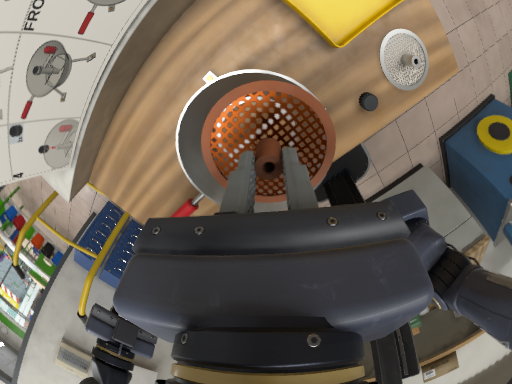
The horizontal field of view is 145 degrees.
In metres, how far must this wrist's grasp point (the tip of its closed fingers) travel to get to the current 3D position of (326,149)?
0.054

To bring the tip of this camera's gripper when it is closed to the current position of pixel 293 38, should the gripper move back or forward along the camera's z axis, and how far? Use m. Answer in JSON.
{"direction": "forward", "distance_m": 0.090}

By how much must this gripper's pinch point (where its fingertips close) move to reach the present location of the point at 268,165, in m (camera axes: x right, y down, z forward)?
(0.000, 0.005, 0.000)

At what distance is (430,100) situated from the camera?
0.921 meters

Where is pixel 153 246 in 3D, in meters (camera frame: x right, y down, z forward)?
(-0.041, 0.022, 0.071)

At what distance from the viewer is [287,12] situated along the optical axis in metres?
0.224

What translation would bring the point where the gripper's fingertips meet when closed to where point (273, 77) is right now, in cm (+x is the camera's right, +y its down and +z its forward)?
(0.9, -9.9, 3.5)

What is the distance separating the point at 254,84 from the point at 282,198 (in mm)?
115

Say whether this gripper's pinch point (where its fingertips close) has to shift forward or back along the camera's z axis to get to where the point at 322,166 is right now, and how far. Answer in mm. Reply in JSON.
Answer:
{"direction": "forward", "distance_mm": 19}

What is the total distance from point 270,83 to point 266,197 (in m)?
0.111

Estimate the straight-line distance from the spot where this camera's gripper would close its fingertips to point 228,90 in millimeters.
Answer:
126

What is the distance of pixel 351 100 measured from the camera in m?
0.307

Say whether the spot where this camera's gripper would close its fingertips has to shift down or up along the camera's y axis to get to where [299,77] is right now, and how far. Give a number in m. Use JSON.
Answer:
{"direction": "up", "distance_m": 0.163}

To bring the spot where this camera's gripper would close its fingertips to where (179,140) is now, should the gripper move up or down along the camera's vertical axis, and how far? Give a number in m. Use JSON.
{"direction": "up", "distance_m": 0.041}

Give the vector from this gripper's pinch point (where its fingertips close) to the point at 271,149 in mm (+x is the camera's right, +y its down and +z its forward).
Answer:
(1, -6, -11)

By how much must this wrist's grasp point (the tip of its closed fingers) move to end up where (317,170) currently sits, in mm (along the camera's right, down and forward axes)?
(48, 6, 23)

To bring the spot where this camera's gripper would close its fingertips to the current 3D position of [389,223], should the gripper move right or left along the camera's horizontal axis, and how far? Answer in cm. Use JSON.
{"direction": "right", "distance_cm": 3.9}

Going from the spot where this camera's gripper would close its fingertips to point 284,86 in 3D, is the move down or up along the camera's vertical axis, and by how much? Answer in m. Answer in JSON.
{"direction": "up", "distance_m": 0.055}

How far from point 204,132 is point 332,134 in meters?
0.111

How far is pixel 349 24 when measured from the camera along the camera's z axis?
0.727ft
